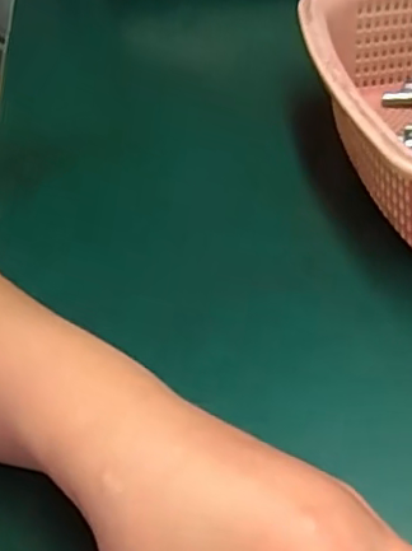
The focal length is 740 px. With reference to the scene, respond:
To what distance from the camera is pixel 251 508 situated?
7.58 inches

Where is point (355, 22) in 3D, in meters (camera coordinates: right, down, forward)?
(0.093, -0.155, 0.456)

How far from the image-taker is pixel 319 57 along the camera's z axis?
0.369 meters

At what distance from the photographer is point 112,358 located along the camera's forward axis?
9.87 inches

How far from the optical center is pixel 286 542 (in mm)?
186

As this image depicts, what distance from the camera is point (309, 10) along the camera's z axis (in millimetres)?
416

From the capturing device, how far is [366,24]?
0.460 meters

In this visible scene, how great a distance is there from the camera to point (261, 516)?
19.1cm

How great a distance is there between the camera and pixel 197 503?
195mm

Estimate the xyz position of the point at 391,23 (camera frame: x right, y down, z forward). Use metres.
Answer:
(0.116, -0.156, 0.460)

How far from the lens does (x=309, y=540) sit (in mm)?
186
